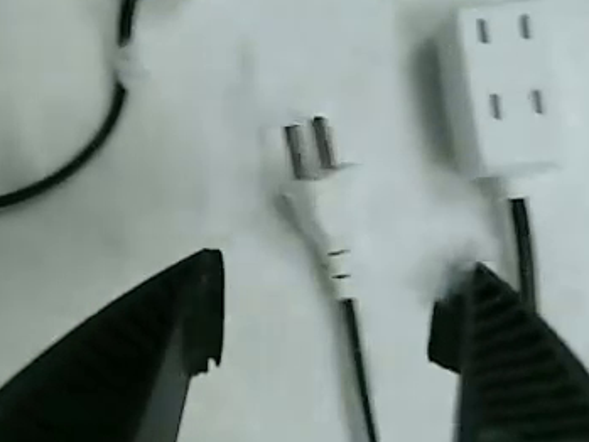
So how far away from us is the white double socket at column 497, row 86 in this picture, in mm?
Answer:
218 millimetres, roughly.
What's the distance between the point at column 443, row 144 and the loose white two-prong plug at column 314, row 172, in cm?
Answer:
Somewhere around 4.1 centimetres.
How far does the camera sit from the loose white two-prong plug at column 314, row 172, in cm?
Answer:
Maybe 23.4 centimetres.
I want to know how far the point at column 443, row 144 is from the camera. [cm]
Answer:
Close to 23.5 centimetres.
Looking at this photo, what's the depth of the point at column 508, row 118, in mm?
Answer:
About 218 millimetres from the camera.
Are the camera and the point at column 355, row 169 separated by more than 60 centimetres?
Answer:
No
